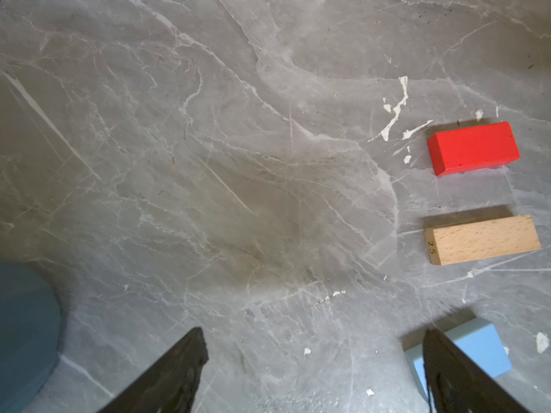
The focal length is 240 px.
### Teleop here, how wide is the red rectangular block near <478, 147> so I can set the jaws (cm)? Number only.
3.1

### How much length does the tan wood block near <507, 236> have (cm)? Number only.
7.6

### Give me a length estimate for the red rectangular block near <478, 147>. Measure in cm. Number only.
6.3

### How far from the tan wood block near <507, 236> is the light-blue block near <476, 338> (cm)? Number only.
7.0

